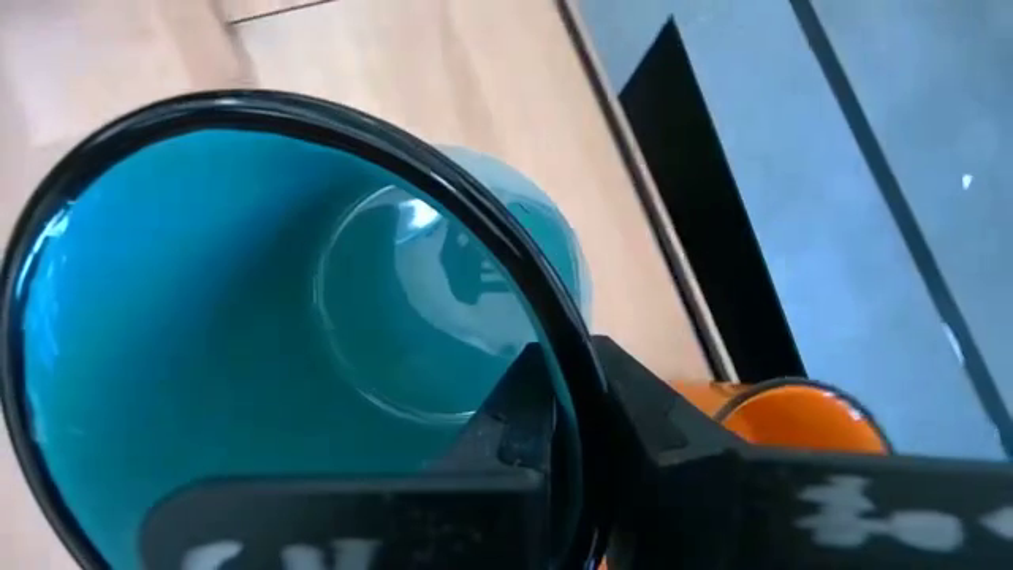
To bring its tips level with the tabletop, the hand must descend 7.7 inches.
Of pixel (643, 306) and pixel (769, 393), pixel (769, 393) is higher.
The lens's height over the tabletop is 11.8 inches.
